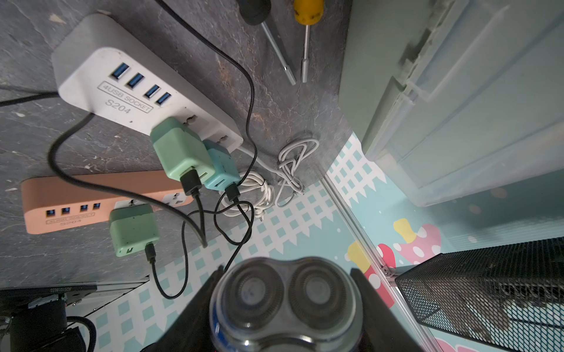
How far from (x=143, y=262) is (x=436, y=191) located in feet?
2.061

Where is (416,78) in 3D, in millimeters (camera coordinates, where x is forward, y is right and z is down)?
(155, 103, -68)

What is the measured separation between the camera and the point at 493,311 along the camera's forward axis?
26.4 cm

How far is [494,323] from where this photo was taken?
266mm

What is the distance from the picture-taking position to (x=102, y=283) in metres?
0.470

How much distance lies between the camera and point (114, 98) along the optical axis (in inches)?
5.21

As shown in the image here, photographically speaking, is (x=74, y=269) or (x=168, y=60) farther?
(x=74, y=269)

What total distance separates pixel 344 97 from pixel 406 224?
0.459m

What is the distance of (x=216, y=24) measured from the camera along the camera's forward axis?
0.157 meters

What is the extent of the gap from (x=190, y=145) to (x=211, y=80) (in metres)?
0.071

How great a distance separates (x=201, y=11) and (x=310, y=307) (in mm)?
186

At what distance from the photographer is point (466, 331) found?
30.7 cm

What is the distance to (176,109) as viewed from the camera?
0.540ft

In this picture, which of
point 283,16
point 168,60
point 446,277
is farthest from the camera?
point 446,277

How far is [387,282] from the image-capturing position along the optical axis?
73.0 centimetres

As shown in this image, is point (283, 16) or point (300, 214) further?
point (300, 214)

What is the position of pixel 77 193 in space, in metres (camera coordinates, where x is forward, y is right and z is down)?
(0.192, -0.202, 0.020)
